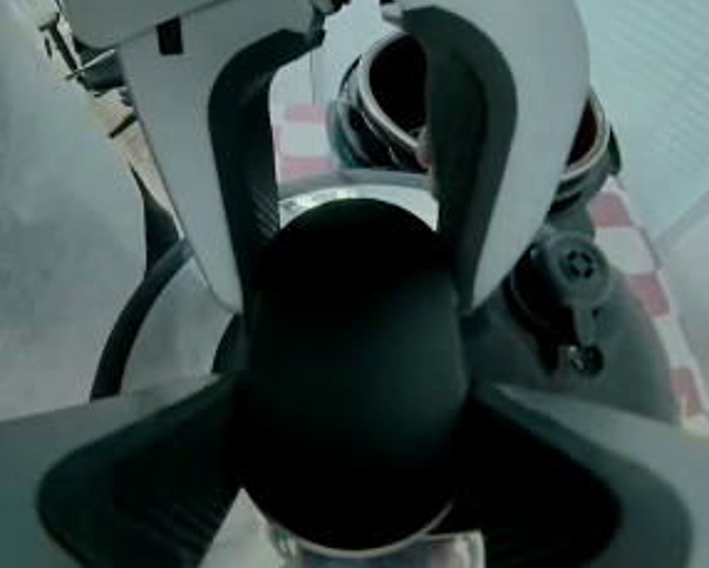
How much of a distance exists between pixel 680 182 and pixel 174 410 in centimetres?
82.0

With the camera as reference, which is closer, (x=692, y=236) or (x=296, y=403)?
(x=296, y=403)

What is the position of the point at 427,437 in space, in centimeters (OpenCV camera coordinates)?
(1.6, 3.4, 8.1)

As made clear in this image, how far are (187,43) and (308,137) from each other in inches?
18.44

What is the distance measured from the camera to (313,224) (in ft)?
0.36

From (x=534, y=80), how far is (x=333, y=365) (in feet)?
0.29

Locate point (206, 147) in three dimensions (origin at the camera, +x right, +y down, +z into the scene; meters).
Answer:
(-0.042, -0.037, 0.096)

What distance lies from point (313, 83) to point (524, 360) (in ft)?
4.00

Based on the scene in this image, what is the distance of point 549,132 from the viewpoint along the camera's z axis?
9.2 cm

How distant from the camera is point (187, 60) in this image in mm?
83

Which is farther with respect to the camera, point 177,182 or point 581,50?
point 177,182

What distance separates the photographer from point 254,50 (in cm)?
8.4

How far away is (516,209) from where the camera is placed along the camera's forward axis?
105 millimetres

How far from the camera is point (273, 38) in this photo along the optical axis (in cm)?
8.2

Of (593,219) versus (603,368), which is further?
(593,219)

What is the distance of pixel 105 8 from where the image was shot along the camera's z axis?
0.07 m

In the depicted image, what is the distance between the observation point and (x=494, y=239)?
11.0 centimetres

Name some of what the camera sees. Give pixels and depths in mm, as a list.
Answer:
- pot (588, 284): 123 mm
